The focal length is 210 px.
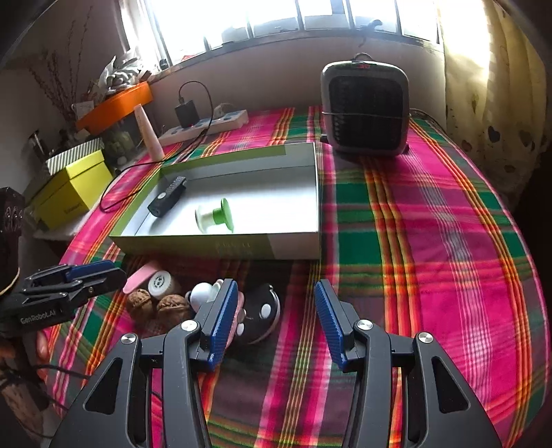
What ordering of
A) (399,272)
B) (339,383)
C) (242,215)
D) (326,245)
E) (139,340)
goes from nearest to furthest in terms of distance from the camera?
(139,340), (339,383), (399,272), (326,245), (242,215)

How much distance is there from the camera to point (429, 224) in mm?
170

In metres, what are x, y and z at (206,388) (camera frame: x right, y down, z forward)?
(-0.048, 0.113, 0.116)

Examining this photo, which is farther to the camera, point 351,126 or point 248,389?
point 351,126

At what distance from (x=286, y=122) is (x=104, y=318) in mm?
463

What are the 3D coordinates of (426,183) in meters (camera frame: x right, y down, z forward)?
(0.188, -0.059, 0.210)

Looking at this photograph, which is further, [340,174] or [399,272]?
[340,174]

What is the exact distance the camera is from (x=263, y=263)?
0.594 ft

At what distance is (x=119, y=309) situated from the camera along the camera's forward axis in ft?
0.563

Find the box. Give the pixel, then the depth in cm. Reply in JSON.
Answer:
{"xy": [296, 246], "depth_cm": 16.2}

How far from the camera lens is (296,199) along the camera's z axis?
0.747ft

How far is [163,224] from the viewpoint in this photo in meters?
0.247

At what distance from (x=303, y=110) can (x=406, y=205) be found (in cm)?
37.9

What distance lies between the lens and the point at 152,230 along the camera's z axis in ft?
0.798

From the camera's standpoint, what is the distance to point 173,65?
46.5 centimetres

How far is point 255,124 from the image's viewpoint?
1.422 feet

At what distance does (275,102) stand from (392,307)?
1.922ft

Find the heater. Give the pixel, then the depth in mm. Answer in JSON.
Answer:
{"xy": [365, 110], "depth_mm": 214}

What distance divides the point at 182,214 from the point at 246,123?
309 millimetres

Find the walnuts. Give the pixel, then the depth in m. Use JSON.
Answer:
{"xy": [172, 309], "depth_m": 0.141}
